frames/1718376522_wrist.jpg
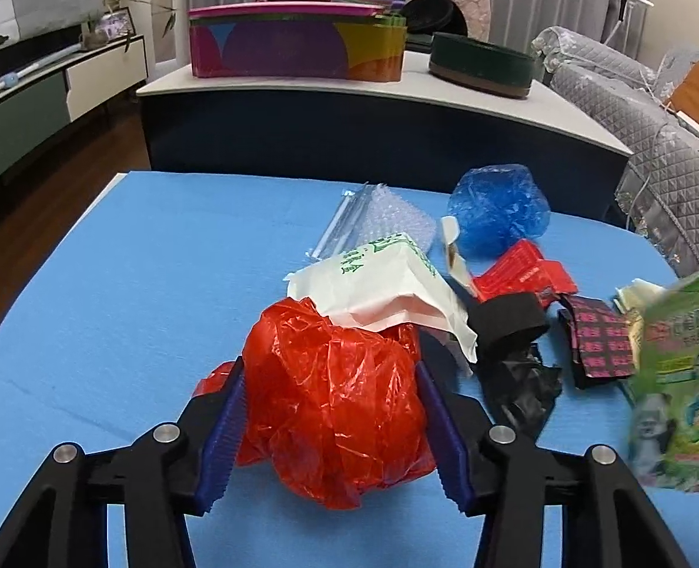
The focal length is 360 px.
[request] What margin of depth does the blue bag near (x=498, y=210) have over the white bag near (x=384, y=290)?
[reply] 98 mm
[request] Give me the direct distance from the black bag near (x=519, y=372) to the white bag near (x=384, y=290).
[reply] 96 mm
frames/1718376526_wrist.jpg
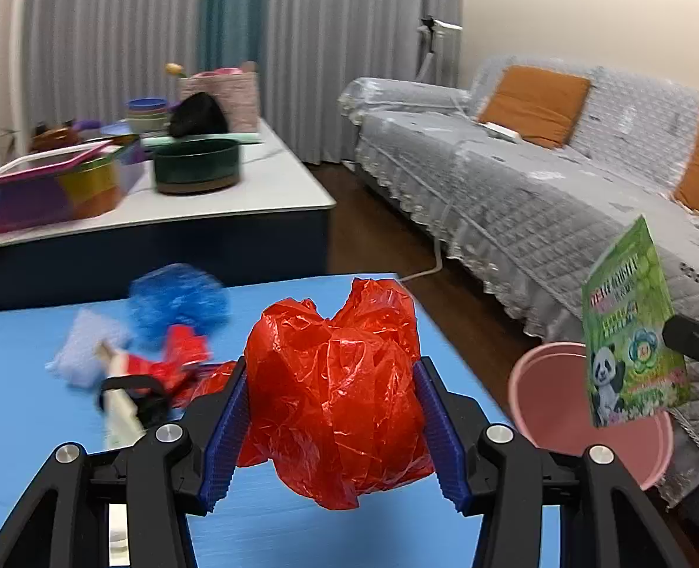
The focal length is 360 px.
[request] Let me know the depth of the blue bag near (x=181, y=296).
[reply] 339 mm
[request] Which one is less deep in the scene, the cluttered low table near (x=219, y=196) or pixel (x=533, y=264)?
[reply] the cluttered low table near (x=219, y=196)
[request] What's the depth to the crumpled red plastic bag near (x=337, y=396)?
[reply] 95 mm
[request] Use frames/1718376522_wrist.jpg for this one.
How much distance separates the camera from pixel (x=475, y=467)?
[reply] 69 mm
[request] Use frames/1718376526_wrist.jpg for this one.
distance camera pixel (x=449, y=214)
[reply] 1064 mm
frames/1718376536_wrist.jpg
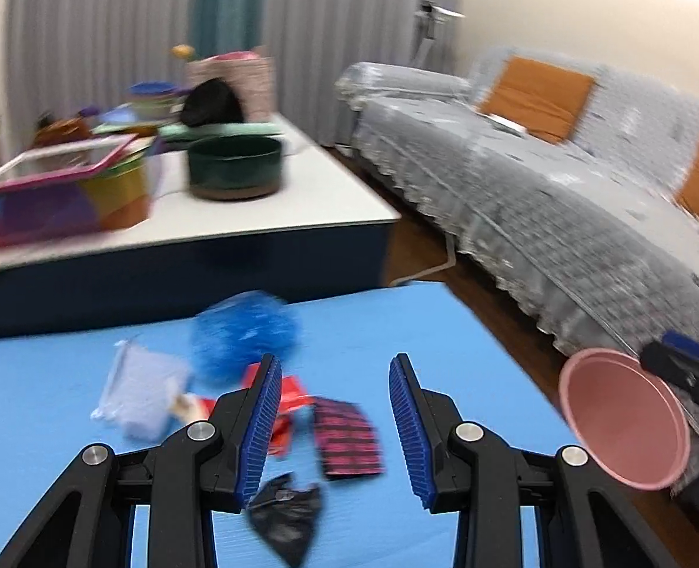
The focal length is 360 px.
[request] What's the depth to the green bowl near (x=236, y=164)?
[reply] 394 mm
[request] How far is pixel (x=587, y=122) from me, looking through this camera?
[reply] 1147 mm
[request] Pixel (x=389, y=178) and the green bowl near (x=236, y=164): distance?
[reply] 1160 mm
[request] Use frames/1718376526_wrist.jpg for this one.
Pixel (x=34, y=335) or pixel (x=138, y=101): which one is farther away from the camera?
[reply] pixel (x=138, y=101)
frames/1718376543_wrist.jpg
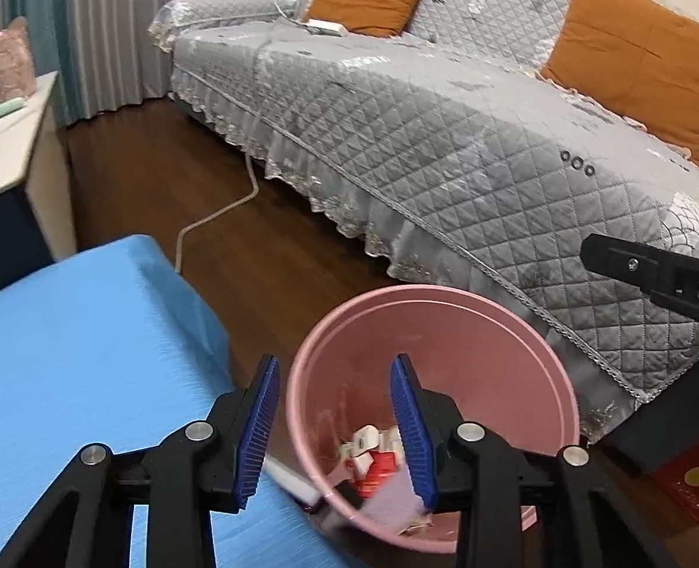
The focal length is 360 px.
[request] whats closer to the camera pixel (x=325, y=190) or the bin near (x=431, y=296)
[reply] the bin near (x=431, y=296)
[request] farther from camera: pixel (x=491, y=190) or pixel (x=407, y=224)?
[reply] pixel (x=407, y=224)
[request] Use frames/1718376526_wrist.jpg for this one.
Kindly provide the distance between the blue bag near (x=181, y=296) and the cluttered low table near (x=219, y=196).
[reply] 176 mm
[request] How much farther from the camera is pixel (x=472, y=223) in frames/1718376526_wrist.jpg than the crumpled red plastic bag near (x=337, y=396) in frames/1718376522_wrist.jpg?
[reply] 861 mm
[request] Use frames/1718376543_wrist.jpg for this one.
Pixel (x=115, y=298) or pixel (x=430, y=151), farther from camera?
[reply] pixel (x=430, y=151)
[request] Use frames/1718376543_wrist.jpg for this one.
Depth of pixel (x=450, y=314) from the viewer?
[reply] 360 mm
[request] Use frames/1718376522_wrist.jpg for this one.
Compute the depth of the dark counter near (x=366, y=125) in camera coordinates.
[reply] 335 mm
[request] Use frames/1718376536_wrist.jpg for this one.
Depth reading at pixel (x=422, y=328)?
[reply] 417 mm
